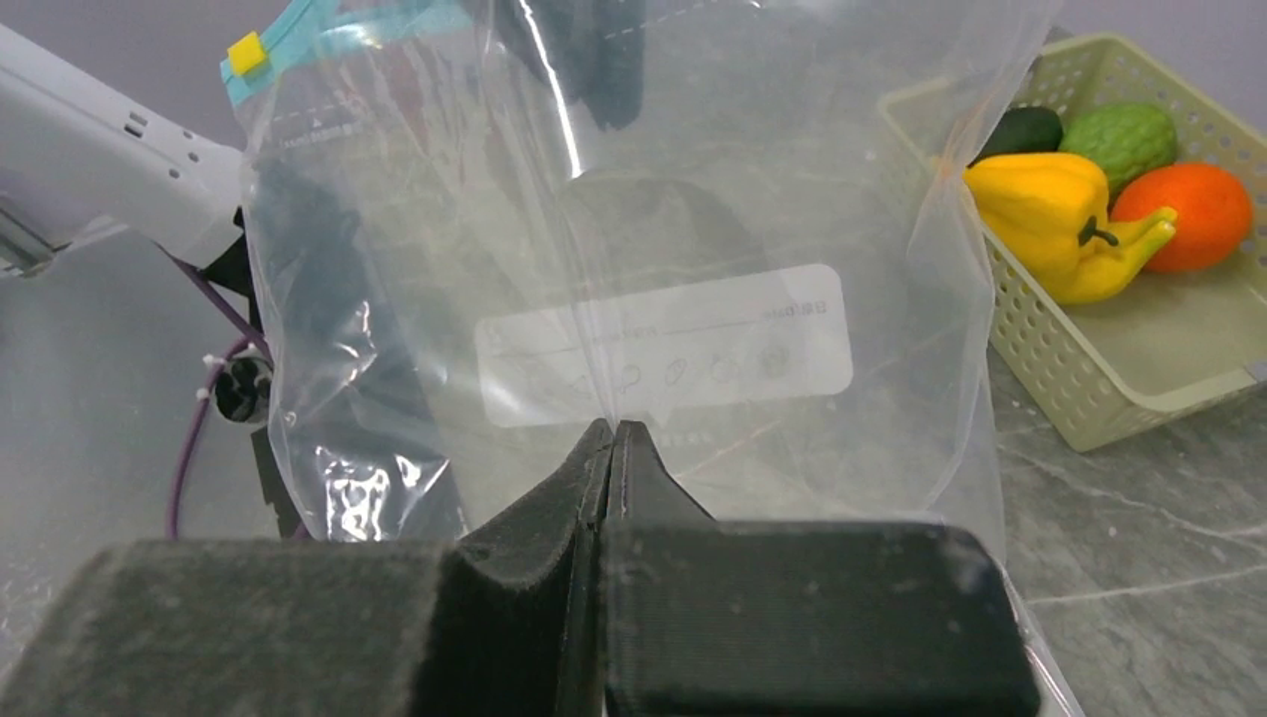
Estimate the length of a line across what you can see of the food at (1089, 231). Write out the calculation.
Real size: about 11.0 cm
Edge pixels: (1013, 154), (1134, 276)
Apparent size = sqrt((1134 - 1013)^2 + (276 - 154)^2) = 172 px
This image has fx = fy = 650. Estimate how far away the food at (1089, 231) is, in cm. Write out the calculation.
Depth = focal length * real size / apparent size = 650 * 11.0 / 172 = 41.6 cm
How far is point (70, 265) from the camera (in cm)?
61.6
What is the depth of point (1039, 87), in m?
0.522
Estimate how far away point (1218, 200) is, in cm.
41.9
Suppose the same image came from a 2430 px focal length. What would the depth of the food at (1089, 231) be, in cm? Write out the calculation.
Depth = focal length * real size / apparent size = 2430 * 11.0 / 172 = 155.4 cm
